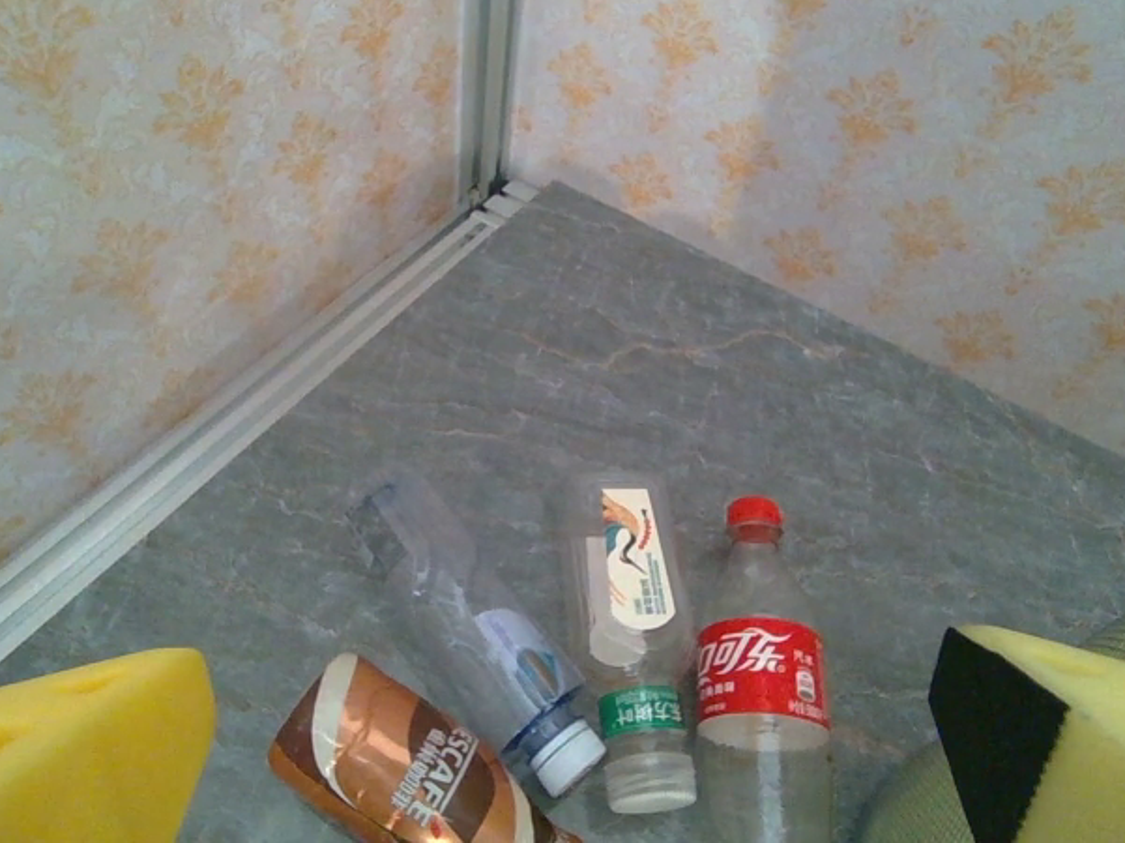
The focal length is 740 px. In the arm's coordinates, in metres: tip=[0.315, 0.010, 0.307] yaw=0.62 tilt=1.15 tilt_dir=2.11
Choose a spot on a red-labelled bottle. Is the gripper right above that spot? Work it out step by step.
Red-labelled bottle: at (766, 680)
Going straight down, the gripper lands: below the picture
Gap right in the picture ≈ 0.133 m
Gap up in the picture ≈ 0.081 m
Picture right, in the arm's axes = (cos(yaw), sin(yaw)) = (cos(0.62), sin(0.62)) = (0.814, 0.581)
Picture up, in the arm's axes = (-sin(yaw), cos(yaw)) = (-0.581, 0.814)
Move = gap right * picture right + gap up * picture up = 0.133 * (0.814, 0.581) + 0.081 * (-0.581, 0.814) = (0.061, 0.143) m
Goal = tip + move = (0.315, 0.010) + (0.061, 0.143) = (0.376, 0.153) m
Distance to move = sqrt(0.061^2 + 0.143^2) = 0.155 m
Lined up (within 0.02 m)? 0.155 >= 0.02, so no
